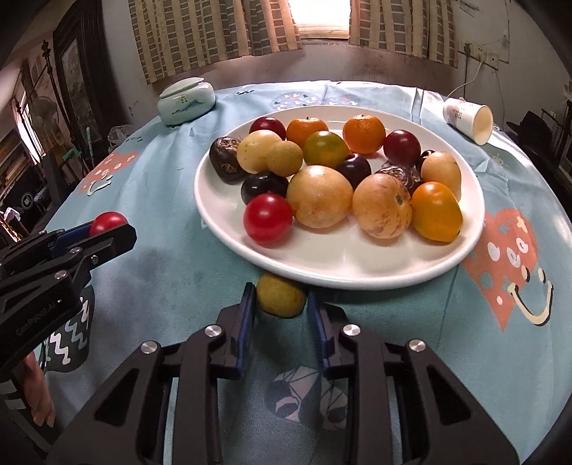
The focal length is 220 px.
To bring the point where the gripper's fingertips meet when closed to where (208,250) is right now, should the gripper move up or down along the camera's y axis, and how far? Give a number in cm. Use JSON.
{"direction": "up", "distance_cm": 2.3}

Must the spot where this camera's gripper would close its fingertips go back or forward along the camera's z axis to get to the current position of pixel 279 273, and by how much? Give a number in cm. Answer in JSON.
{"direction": "back", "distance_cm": 2.5}

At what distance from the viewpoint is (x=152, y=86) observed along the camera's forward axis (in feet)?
3.090

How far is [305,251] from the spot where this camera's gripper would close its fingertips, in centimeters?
3.1

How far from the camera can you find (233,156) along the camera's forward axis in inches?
7.09

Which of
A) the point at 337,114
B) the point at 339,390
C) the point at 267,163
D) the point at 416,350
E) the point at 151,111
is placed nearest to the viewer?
the point at 416,350

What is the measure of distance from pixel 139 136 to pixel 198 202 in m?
0.443

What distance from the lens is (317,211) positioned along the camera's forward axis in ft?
0.440

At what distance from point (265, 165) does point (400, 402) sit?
0.546ft

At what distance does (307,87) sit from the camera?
0.402 m

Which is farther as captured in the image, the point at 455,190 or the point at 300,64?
the point at 300,64

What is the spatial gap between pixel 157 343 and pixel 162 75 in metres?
1.317

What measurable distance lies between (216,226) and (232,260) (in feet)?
0.121

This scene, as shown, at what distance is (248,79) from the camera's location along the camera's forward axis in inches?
34.73

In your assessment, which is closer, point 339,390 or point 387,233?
point 339,390

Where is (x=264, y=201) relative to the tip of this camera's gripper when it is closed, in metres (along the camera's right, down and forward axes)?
(-0.012, -0.056, 0.003)

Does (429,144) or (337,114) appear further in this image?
(337,114)

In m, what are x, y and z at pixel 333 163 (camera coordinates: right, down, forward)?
(0.042, -0.059, 0.174)

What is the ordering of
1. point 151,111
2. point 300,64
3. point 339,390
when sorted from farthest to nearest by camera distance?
point 151,111 > point 300,64 > point 339,390

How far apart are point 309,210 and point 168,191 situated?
0.175 m

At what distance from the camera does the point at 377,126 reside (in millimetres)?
188

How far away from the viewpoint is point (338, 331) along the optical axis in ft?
0.268

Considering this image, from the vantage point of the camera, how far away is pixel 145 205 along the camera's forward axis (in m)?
0.214

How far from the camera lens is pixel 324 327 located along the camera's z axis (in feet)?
0.273

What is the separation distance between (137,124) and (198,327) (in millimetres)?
1642

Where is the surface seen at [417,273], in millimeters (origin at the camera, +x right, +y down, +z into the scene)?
(64, 19, 90)

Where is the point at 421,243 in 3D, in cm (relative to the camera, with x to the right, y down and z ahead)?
(9.7, 0.7, 13.2)
